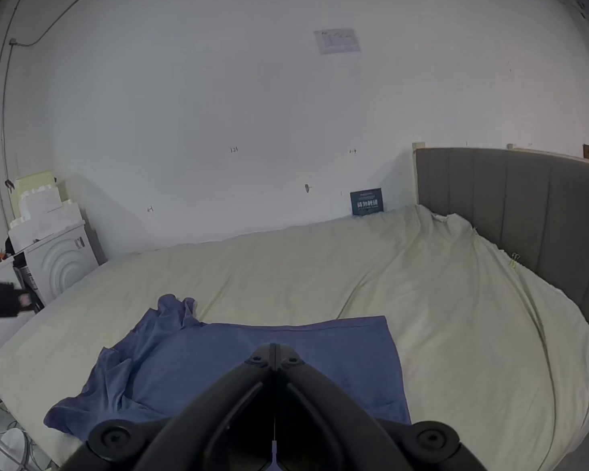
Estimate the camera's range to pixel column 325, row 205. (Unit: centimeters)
roughly 120.9cm
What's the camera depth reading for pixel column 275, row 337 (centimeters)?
roughly 42.4cm
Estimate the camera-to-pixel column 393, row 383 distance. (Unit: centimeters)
roughly 27.7cm
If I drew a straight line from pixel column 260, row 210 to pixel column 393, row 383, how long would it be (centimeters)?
roughly 107.0cm
